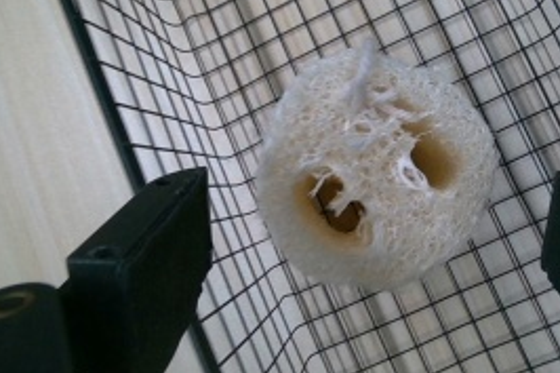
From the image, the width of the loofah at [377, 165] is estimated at 0.058 m.
